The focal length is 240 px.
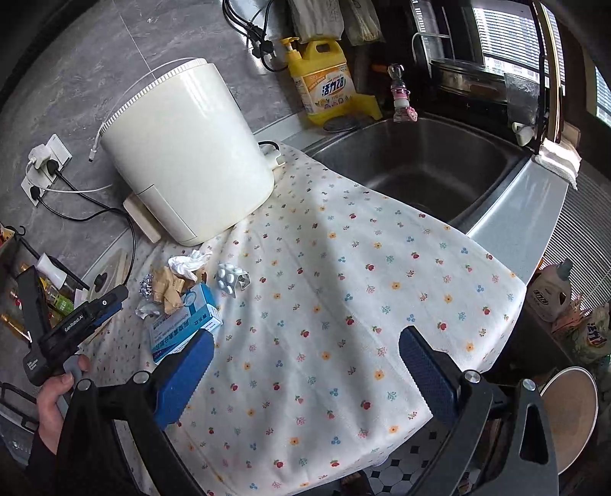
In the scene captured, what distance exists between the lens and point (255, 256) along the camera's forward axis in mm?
297

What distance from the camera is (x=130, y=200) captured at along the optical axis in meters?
0.32

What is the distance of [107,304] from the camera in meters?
0.19

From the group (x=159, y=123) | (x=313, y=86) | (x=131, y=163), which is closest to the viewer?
(x=159, y=123)

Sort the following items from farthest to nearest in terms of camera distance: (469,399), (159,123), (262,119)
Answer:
(262,119), (159,123), (469,399)

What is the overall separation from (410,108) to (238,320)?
0.43m

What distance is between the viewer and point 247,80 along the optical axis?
0.41 m

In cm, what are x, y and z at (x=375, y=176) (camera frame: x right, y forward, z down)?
(16.9, 52.6, -20.7)

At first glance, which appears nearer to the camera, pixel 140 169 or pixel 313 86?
pixel 140 169

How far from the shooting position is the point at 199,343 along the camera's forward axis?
0.308ft

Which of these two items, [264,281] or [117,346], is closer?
[264,281]

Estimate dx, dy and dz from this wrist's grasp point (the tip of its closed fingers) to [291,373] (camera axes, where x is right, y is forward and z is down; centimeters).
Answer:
(-1.4, 6.1, 6.2)

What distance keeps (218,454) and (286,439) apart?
0.08 meters

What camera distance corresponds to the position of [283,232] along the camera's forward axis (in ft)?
1.01

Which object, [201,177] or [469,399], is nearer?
[469,399]

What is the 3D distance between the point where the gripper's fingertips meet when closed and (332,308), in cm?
8.5

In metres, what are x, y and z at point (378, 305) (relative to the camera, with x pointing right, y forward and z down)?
(0.063, 0.194, 0.037)

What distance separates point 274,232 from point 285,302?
0.11 m

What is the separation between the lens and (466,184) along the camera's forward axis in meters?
0.41

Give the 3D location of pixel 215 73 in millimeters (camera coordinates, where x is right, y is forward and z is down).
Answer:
(-122, 222, -255)

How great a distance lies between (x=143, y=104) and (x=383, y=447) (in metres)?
0.42

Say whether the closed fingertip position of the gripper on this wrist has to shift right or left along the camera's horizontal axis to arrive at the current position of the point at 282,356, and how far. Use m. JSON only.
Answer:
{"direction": "left", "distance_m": 0.023}

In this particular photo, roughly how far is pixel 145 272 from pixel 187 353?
0.39 metres

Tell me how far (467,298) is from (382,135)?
438 mm

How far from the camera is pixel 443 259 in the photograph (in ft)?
0.64

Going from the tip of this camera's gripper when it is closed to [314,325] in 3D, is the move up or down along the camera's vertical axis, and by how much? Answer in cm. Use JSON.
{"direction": "down", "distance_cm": 2.3}

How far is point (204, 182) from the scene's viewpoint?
0.29 m
